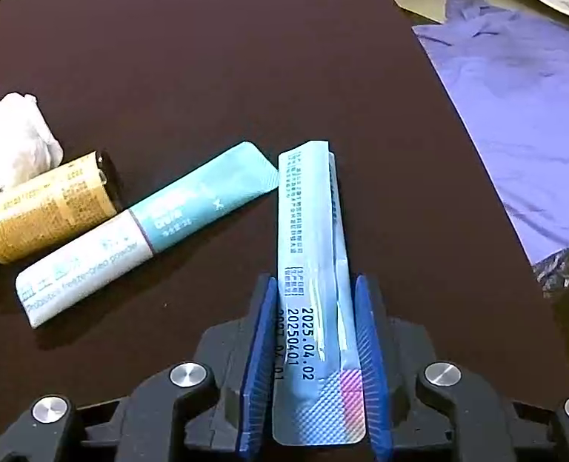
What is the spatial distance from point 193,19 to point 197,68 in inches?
1.97

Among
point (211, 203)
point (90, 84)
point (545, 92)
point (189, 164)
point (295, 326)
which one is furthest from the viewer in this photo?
point (545, 92)

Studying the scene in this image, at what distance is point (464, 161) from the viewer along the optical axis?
0.511 ft

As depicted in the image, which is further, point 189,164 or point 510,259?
point 189,164

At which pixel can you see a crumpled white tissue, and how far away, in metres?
(1, 143), 0.144 metres

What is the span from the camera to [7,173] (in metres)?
0.14

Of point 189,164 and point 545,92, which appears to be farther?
point 545,92

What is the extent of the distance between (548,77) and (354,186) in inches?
48.28

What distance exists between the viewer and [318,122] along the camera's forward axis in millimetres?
173

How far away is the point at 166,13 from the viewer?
237mm

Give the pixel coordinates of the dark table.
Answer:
(167, 55)

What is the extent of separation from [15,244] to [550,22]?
1602 millimetres

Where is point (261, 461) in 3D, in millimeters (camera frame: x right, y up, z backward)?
(-7, -60, -108)

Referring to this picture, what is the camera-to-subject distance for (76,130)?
0.606 ft

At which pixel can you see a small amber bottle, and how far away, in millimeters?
[45, 209], 135 millimeters

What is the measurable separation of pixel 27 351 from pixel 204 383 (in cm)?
8.4

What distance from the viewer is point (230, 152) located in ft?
0.52

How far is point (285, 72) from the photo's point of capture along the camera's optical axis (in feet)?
0.63

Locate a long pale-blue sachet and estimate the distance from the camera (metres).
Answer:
[312,261], 0.125 metres

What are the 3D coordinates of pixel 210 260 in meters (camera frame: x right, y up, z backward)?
(-0.023, -0.009, -0.143)

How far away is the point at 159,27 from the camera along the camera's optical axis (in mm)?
227
